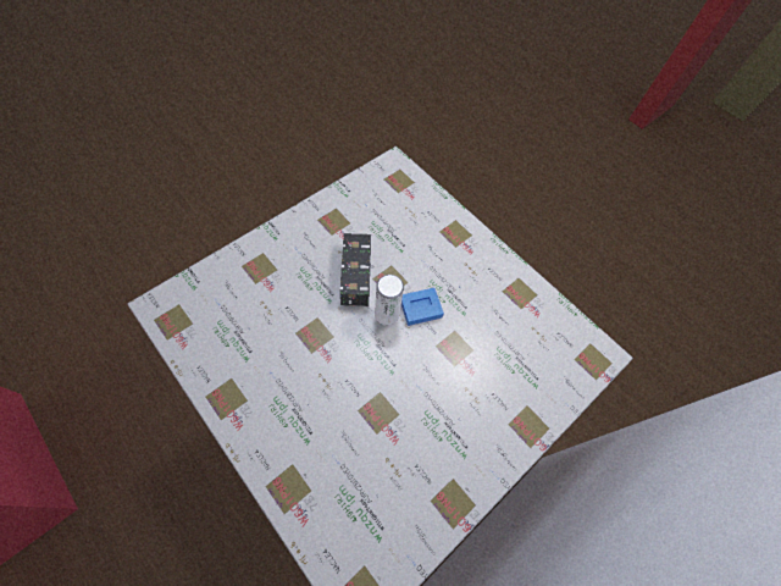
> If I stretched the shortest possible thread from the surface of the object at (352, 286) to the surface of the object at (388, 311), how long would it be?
17 mm
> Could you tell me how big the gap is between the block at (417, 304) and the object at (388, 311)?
10 mm
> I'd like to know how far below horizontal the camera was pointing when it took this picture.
62°
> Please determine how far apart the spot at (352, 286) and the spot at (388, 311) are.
102 mm
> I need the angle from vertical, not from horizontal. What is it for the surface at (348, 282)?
90°
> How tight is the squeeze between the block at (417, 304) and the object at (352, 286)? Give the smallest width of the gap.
66 mm
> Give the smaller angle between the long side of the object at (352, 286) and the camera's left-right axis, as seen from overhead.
90°
